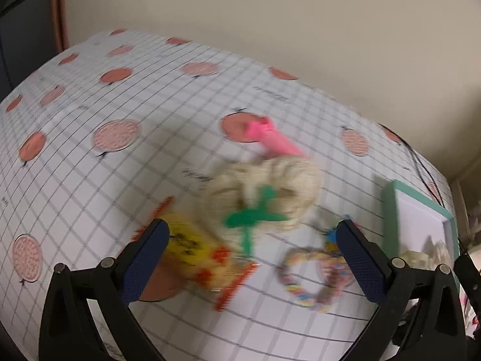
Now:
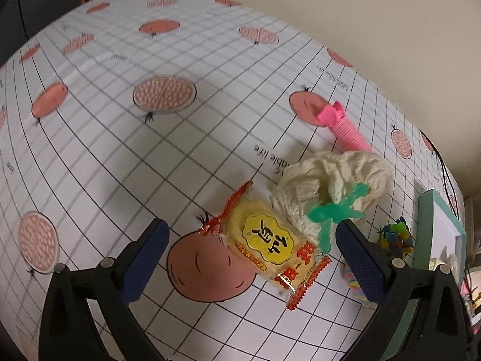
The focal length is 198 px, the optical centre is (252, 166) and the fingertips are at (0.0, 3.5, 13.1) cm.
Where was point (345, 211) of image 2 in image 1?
[260, 215]
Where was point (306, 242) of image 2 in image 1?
[220, 246]
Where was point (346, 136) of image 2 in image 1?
[276, 147]
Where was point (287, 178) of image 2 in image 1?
[207, 192]
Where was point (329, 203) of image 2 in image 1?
[243, 210]
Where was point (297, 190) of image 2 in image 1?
[215, 202]
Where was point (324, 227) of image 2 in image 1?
[240, 232]
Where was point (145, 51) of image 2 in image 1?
[103, 100]
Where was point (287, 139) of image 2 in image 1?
[214, 159]
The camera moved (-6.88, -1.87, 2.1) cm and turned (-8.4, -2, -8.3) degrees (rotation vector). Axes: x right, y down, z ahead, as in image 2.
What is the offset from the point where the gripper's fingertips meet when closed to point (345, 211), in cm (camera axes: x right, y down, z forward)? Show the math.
Match in image 1: (260, 215)
Lens distortion: too large to triangulate
Estimated depth ≈ 15.0 cm
Right of the camera ≈ 7.8 cm
Down from the camera ≈ 3.7 cm
Offset = (right, down, depth) − fingertips = (7.8, 3.7, 15.0) − (0.0, 3.5, 13.1) = (7.8, 0.2, 1.9) cm
Between the fingers? no
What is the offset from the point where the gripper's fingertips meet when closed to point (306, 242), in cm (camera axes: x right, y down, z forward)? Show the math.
Match in image 1: (220, 246)
Lens distortion: too large to triangulate
Estimated depth ≈ 13.9 cm
Right of the camera ≈ 4.2 cm
Down from the camera ≈ 5.7 cm
Offset = (right, down, depth) − fingertips = (4.2, 5.7, 13.9) − (0.0, 3.5, 13.1) = (4.2, 2.2, 0.8) cm
Between the fingers? no
